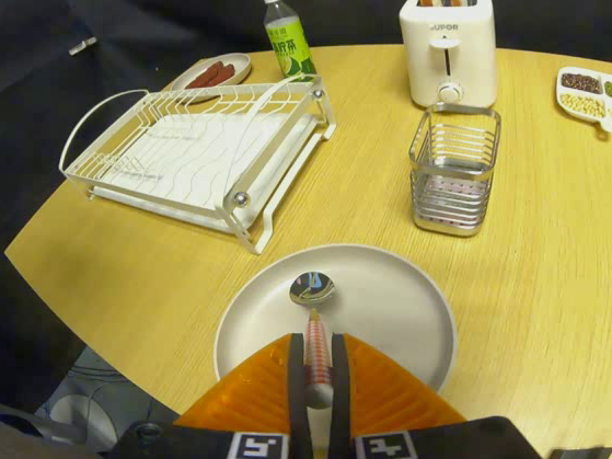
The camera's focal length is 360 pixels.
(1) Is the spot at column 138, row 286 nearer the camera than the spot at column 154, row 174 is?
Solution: Yes
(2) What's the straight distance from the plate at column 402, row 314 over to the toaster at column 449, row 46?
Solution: Roughly 34.3 centimetres
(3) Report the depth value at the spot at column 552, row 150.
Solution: Roughly 34.9 centimetres
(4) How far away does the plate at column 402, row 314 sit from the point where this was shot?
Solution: Roughly 29.2 centimetres
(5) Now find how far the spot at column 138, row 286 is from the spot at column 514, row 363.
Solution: Roughly 41.8 centimetres
